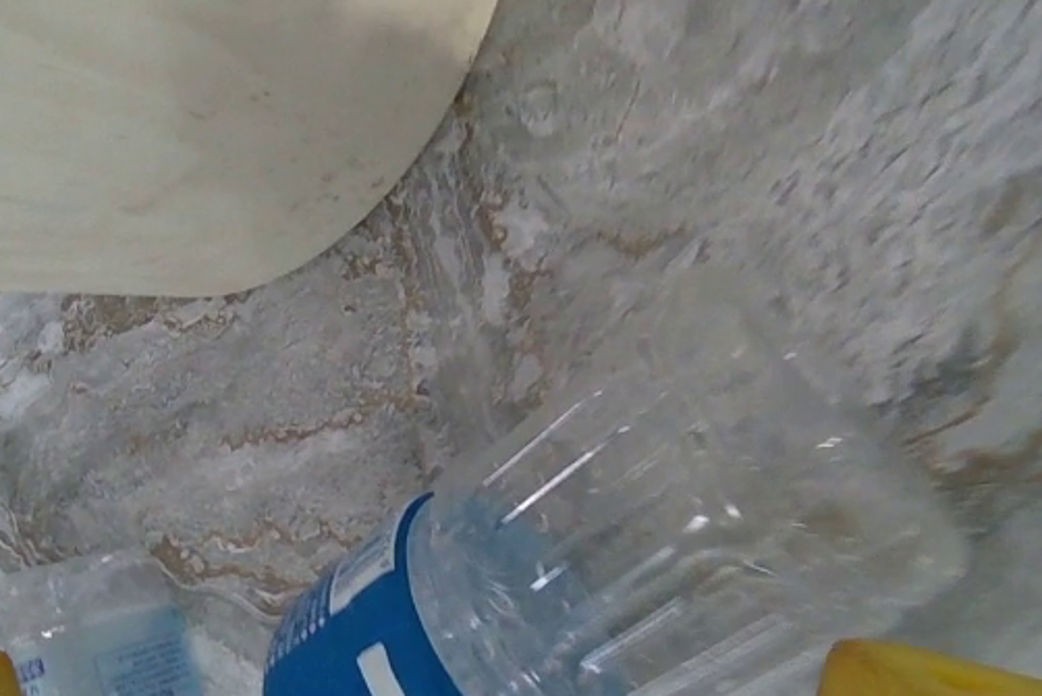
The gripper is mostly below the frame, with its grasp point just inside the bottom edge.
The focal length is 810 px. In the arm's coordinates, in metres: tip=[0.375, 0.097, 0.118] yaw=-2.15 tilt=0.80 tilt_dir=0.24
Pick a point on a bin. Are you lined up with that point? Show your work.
Bin: pixel (100, 69)
Going straight down, the gripper lands at: (682, 574)
Offset right in the image ≈ -0.060 m
Offset up in the image ≈ 0.090 m
Image right, in the arm's axes = (cos(yaw), sin(yaw)) = (cos(-2.15), sin(-2.15)) = (-0.547, -0.837)
Image up, in the arm's axes = (-sin(yaw), cos(yaw)) = (0.837, -0.547)
Move = offset right · image right + offset up · image up = -0.060 · (-0.547, -0.837) + 0.090 · (0.837, -0.547) = (0.108, 0.001) m
New position = tip + move = (0.375, 0.097) + (0.108, 0.001) = (0.483, 0.098) m
Distance to move = √(0.108² + 0.001²) = 0.108 m
Lined up (within 0.02 m)? 0.108 ≥ 0.02, so no
